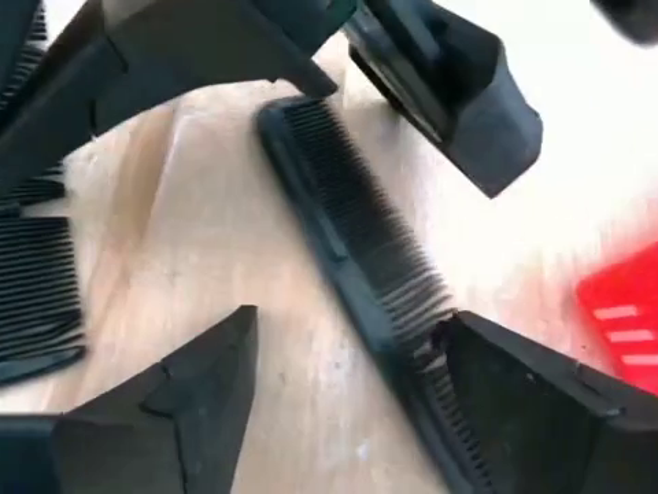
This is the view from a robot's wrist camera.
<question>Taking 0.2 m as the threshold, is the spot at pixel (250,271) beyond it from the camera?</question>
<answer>No</answer>
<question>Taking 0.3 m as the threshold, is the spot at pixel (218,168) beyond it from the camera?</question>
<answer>No</answer>
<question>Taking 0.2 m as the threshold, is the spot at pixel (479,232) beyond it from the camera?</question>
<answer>No</answer>
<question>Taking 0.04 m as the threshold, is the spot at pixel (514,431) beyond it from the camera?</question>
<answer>Yes</answer>
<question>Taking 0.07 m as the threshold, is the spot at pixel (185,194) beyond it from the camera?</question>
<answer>Yes</answer>
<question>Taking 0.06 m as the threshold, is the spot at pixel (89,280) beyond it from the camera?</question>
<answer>Yes</answer>
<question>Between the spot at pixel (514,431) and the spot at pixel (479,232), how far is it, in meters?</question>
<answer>0.07 m</answer>
